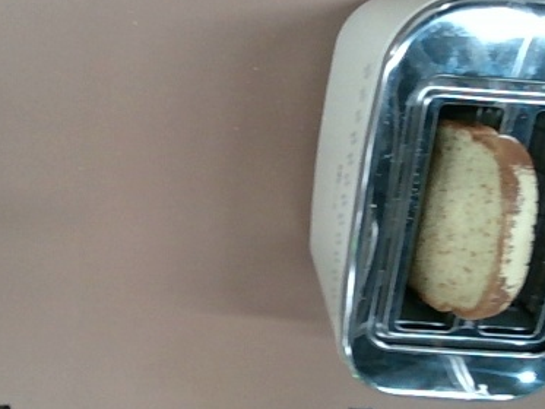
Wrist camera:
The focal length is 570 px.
At what distance from the camera does the surface at column 111, row 380 appear? Use cm.
Answer:
56.8cm
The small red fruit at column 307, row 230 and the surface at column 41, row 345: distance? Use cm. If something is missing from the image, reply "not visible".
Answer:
not visible
Find the toaster and give the pixel. If something is missing from the image, reply "not visible".
Answer:
column 363, row 140
